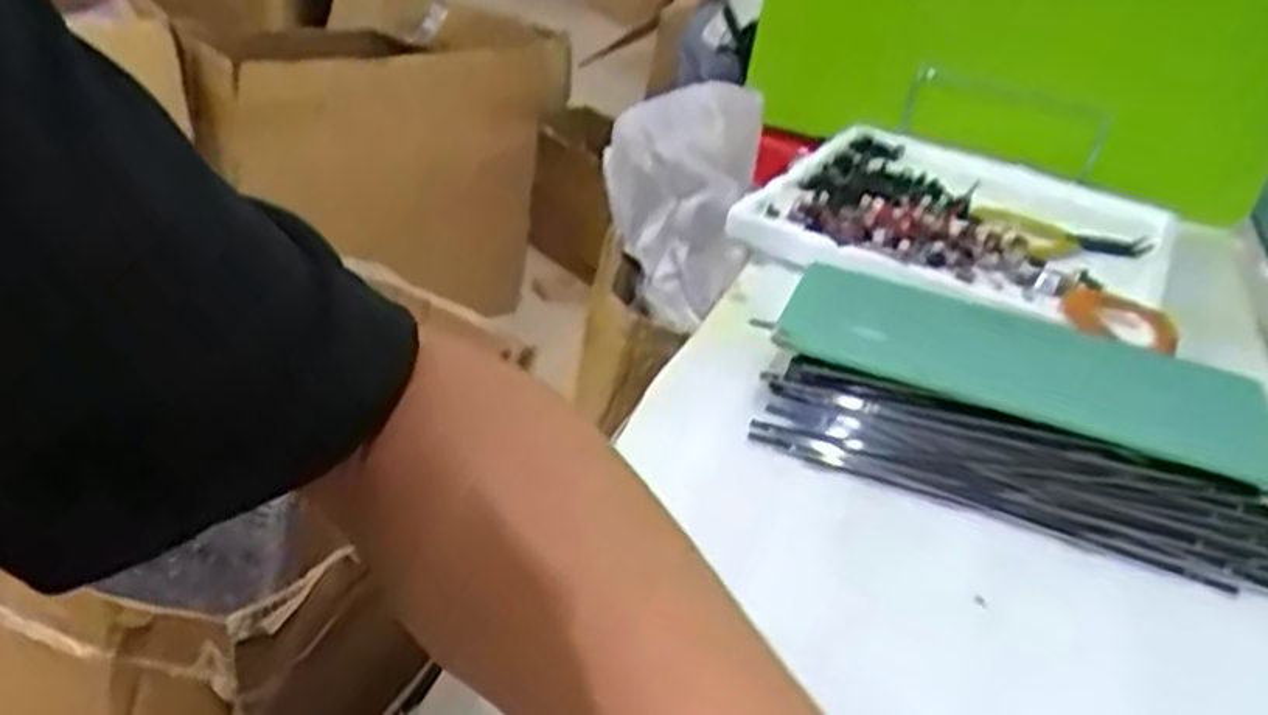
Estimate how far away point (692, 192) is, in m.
0.816
